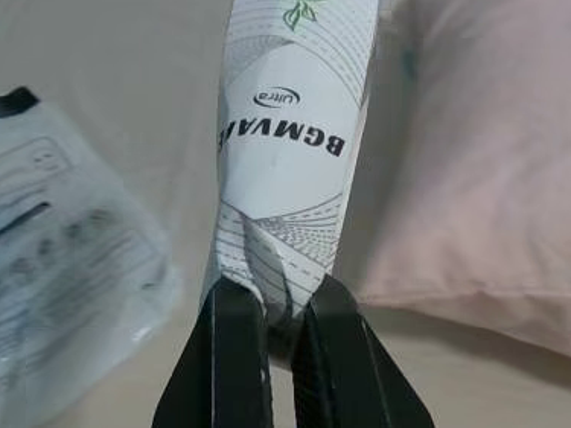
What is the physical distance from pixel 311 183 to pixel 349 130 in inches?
0.58

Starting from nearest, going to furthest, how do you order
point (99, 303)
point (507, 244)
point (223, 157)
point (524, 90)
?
point (223, 157) < point (507, 244) < point (524, 90) < point (99, 303)

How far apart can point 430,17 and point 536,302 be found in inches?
11.26

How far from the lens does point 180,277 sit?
453 mm

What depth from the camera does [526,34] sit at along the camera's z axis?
43.1 centimetres

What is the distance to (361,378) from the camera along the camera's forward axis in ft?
0.257

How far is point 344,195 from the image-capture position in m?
0.110

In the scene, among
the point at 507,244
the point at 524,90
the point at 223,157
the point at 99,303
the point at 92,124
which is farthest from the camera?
the point at 92,124

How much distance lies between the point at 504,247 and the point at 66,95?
449 millimetres

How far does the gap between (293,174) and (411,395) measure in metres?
0.042

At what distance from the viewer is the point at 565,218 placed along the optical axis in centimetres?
33.8

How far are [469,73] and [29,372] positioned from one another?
349 mm

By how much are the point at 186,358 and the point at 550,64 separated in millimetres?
377

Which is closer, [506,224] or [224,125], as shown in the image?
[224,125]

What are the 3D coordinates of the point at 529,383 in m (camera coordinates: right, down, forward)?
(0.153, 0.107, 0.419)

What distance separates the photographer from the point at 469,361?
1.395ft

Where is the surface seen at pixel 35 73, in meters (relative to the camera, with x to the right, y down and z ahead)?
(-0.260, -0.146, 0.630)

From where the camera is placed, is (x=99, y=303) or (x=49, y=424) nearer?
(x=49, y=424)

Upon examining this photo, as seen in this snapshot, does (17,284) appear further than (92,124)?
No

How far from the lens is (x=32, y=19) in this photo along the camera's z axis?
27.49 inches

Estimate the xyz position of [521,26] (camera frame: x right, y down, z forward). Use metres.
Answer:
(0.159, -0.127, 0.442)

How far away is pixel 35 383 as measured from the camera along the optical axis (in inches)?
15.77

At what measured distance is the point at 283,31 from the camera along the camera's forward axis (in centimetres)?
12.2
